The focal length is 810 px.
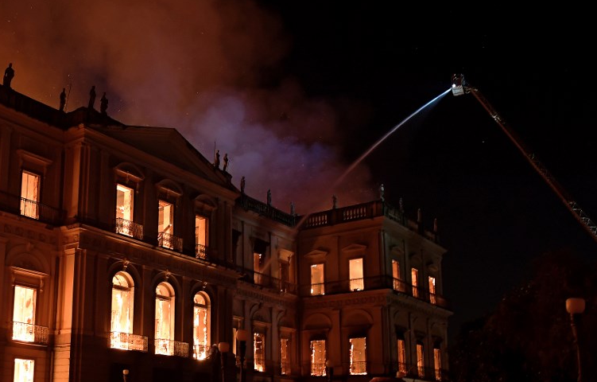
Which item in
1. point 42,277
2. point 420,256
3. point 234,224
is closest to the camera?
point 42,277

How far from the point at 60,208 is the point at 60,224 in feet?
2.08

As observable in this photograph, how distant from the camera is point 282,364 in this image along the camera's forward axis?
135ft

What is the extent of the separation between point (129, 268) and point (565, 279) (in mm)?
15087

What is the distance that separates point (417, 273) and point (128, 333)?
21.3 meters

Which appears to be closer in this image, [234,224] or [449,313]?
[234,224]

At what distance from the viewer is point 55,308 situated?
2714cm

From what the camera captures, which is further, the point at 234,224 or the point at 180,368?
the point at 234,224

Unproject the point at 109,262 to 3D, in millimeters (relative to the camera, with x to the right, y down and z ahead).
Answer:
(-6608, 2485, 28299)

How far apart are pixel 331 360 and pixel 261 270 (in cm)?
585

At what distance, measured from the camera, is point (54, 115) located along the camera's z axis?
93.5 feet

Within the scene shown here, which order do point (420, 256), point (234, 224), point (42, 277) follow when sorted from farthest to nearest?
point (420, 256), point (234, 224), point (42, 277)

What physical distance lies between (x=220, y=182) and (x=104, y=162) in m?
7.19

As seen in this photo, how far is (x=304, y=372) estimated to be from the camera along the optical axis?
41.8 metres

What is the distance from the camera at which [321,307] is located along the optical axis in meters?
42.3

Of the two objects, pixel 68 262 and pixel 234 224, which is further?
pixel 234 224

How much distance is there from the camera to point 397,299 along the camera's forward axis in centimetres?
4184

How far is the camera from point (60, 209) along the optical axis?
27925 mm

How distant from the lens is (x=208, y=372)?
31859 mm

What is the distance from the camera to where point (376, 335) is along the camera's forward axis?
40558 millimetres

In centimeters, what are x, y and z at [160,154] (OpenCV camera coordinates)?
(-541, -142, 3190)

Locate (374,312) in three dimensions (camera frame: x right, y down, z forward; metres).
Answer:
(3.81, 6.12, 40.90)

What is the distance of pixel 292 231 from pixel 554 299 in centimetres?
2215
